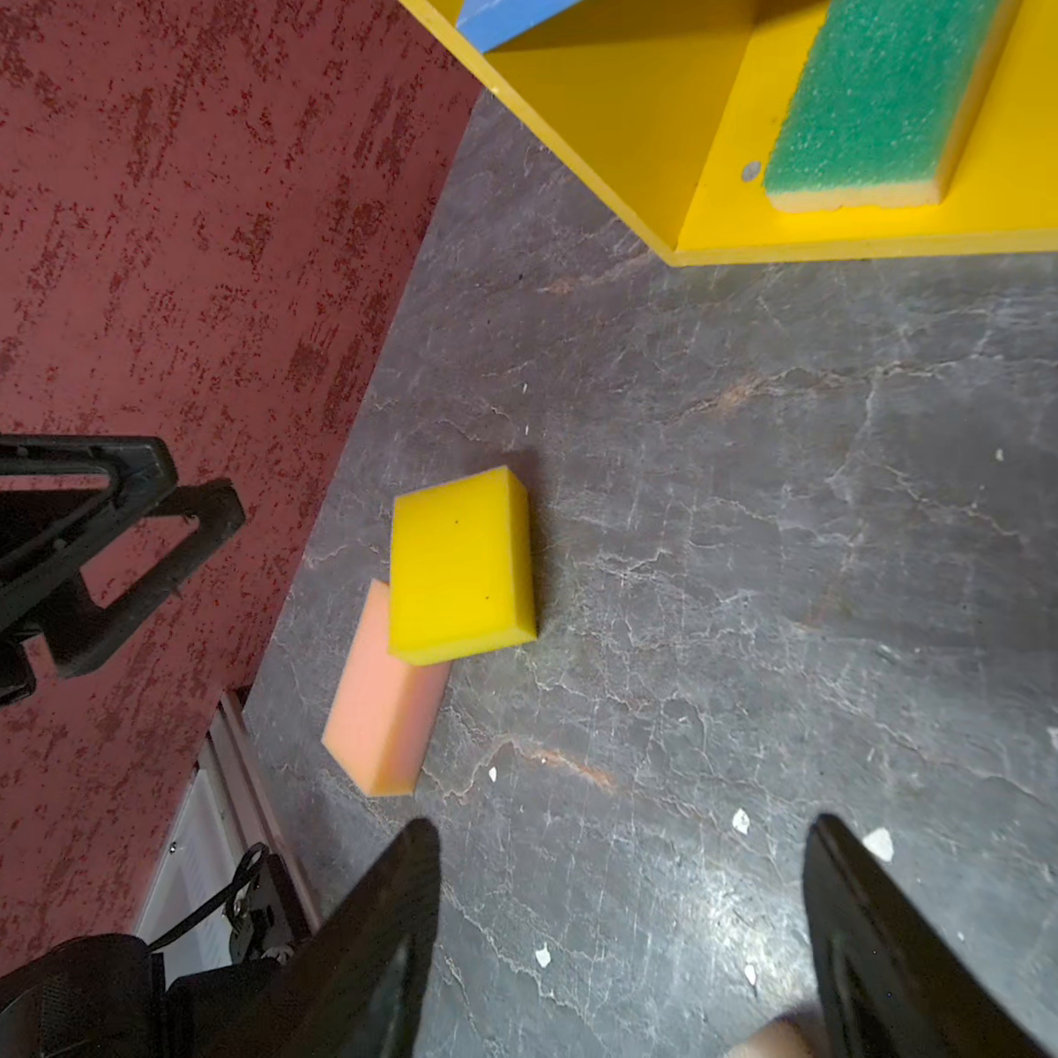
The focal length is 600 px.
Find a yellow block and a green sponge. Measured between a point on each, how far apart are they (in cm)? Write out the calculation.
Yellow block: pixel (460, 604), depth ≈ 30.3 cm
Green sponge: pixel (901, 60), depth ≈ 21.1 cm
Gap across the image ≈ 26.5 cm
Depth gap = 30.3 - 21.1 = 9.2 cm
Total distance = √(gap across the image² + depth gap²) = √(26.5² + 9.2²) = 28.1 cm
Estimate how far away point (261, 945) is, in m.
0.40
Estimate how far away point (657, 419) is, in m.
0.29
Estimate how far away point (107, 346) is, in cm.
46.6
